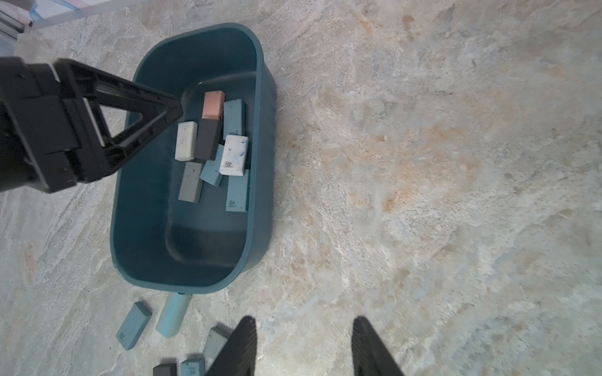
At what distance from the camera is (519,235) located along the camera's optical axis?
212 millimetres

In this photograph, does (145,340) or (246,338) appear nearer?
(246,338)

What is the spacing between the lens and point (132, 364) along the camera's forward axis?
1.031 feet

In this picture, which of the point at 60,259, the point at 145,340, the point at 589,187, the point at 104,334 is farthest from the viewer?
the point at 60,259

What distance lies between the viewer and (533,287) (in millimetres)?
204

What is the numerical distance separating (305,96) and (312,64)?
0.121ft

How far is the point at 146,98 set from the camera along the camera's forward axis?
20.1 centimetres

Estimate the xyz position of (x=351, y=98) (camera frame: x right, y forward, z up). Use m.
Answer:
(0.054, 0.278, 0.090)

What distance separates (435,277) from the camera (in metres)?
0.227

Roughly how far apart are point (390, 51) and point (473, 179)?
147 millimetres

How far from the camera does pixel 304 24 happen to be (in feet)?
1.023

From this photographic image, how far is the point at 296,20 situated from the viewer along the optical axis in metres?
0.316

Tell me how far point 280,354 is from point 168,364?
13.1 cm

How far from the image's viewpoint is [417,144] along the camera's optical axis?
24.9 centimetres

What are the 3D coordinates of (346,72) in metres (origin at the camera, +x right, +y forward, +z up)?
(0.050, 0.285, 0.119)

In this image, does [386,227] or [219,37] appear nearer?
[386,227]

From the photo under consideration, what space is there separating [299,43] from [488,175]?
24.2cm
